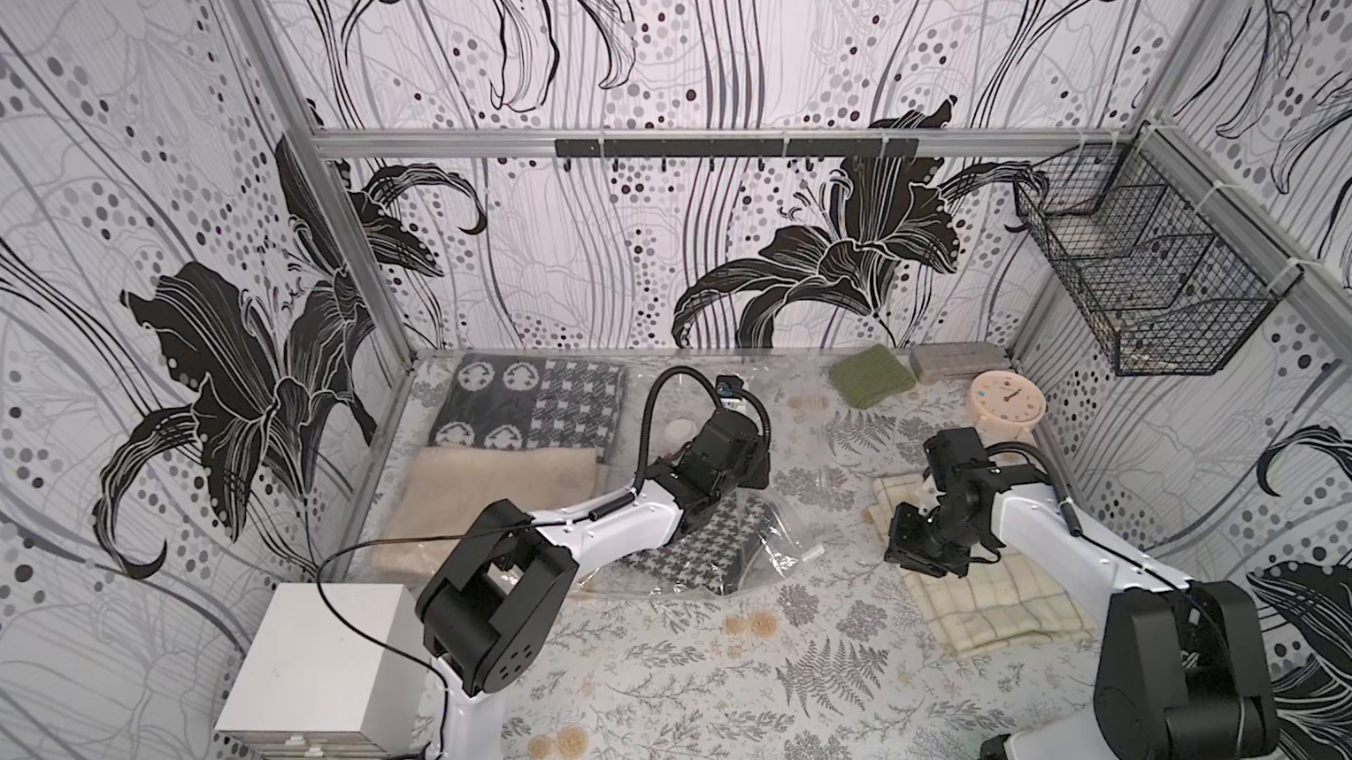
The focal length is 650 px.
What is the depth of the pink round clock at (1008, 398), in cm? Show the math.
Real span ~ 12.8 cm
Opposite edges: (971, 398), (1046, 398)
Span in pixels = 1046 - 971 = 75 px
Depth = focal length * real span / span in pixels = 650 * 12.8 / 75 = 110.9 cm
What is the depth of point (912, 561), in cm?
80.9
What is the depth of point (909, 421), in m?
1.130
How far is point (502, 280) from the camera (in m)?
1.146
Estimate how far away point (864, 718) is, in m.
0.820
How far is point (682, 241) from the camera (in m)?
1.100
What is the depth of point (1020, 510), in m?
0.607
